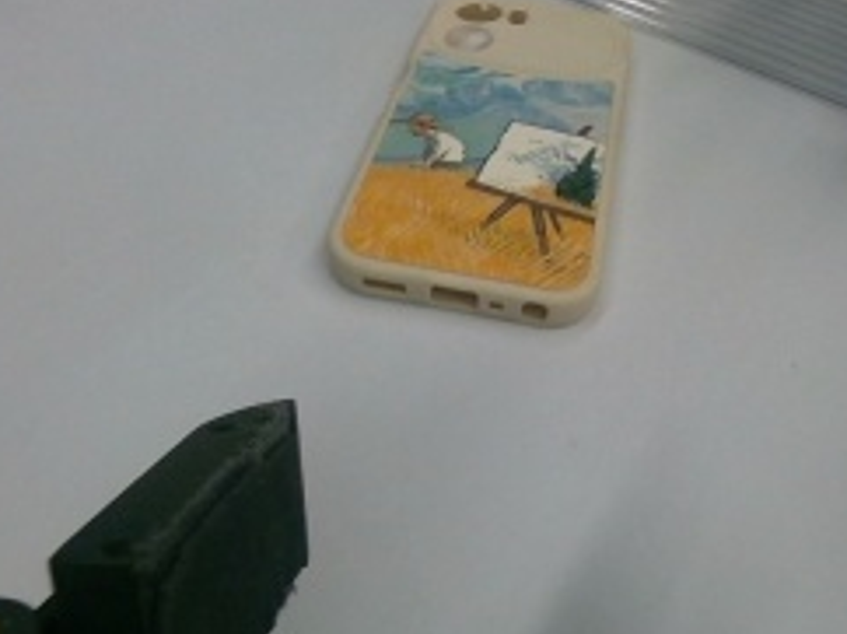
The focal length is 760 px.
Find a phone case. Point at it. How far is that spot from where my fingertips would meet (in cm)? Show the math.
Where the fingertips would meet: at (600, 447), depth ≈ 11.4 cm
Phone case: at (470, 229), depth ≈ 22.3 cm
Ahead = object depth - fingertip depth = 22.3 - 11.4 = 10.9 cm
Right of the fingertips ≈ -2.9 cm
Down from the fingertips ≈ -5.7 cm
Straight-line distance = √(ahead² + right² + down²) = √(10.9² + (-2.9)² + (-5.7)²) = 12.6 cm
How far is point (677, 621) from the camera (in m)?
0.175
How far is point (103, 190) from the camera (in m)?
0.235
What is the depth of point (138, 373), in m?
0.198
